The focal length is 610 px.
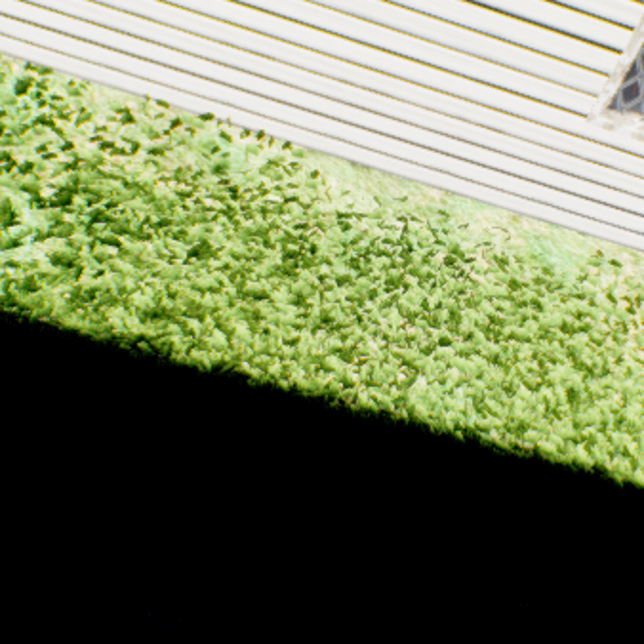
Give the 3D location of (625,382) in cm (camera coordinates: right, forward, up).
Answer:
(196, 374, -40)

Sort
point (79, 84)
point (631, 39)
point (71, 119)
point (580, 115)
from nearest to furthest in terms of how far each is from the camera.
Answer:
point (631, 39)
point (580, 115)
point (71, 119)
point (79, 84)

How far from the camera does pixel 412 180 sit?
4.68 metres

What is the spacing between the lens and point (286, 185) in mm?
4443

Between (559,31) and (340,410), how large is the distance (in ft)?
8.68

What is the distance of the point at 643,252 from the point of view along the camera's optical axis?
4.59 metres

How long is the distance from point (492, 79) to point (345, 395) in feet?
7.51

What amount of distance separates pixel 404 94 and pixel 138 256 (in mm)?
2038

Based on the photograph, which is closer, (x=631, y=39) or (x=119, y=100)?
(x=631, y=39)

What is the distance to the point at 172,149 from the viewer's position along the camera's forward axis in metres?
4.51

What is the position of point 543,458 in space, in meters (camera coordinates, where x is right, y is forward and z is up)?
(1.24, 3.36, -0.76)

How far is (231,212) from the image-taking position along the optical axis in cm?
416

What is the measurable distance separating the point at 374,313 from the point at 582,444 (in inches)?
56.2

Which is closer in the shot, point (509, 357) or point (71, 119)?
point (509, 357)

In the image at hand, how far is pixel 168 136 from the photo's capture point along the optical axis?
4.59m

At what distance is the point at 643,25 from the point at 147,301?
331 centimetres

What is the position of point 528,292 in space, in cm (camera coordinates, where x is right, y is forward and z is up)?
(144, 407, 20)

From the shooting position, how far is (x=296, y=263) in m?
3.94

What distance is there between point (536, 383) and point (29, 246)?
3.01 m

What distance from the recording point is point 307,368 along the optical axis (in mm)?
3462

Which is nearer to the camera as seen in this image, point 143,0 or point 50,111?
point 143,0

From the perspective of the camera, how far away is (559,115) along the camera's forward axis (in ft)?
12.7

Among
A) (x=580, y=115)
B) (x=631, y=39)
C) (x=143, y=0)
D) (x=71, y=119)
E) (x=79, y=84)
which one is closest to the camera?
(x=631, y=39)
